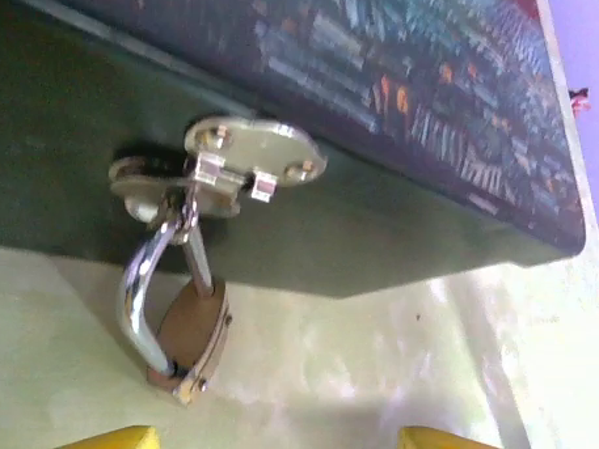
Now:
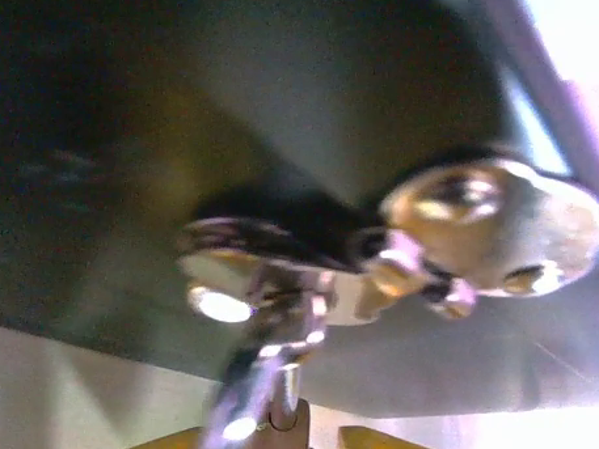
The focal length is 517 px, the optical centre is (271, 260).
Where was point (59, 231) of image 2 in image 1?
on the gripper
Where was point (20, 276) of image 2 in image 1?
on the gripper
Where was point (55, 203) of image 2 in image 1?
on the gripper
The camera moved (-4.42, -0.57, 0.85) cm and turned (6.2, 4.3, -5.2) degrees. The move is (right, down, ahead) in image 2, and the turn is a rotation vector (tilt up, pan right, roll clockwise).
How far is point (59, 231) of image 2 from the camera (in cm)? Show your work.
In image 1: it moves with the camera, so can't triangulate
Estimated depth ≈ 5.7 cm
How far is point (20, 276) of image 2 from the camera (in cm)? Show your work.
In image 1: it moves with the camera, so can't triangulate
Estimated depth ≈ 6.8 cm
